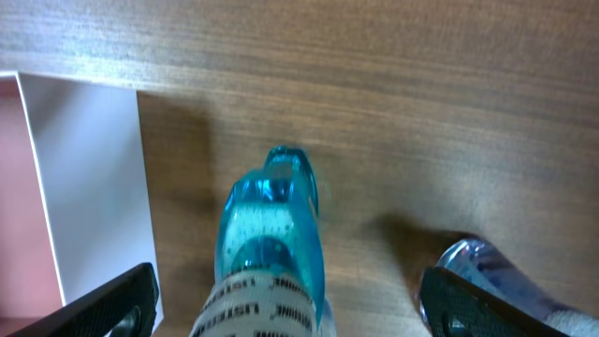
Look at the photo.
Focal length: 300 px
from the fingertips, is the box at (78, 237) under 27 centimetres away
Yes

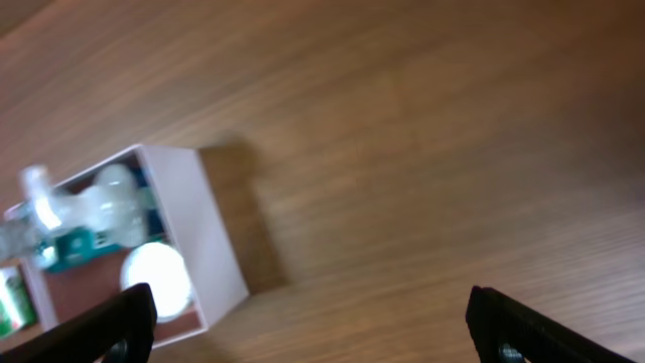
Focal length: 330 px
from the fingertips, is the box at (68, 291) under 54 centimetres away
Yes

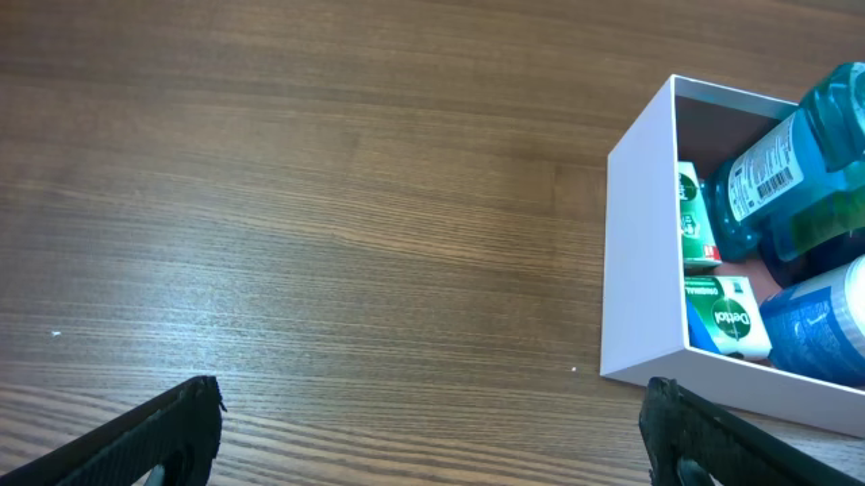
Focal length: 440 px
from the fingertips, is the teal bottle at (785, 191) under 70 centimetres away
Yes

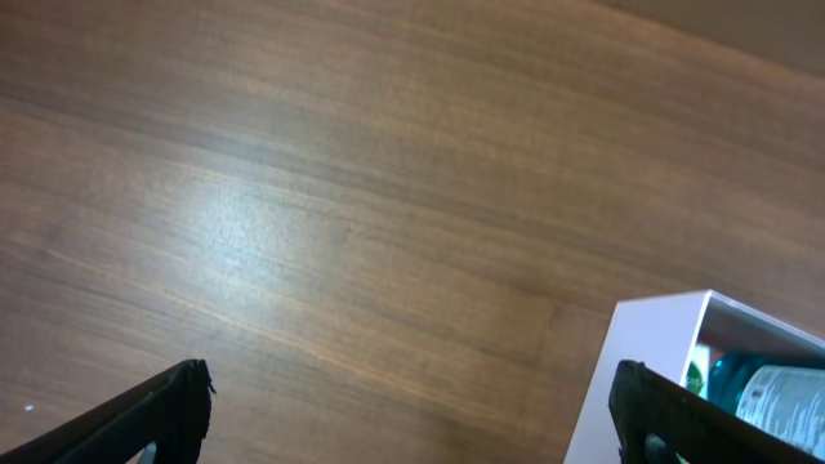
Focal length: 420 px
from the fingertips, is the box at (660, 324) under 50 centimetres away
Yes

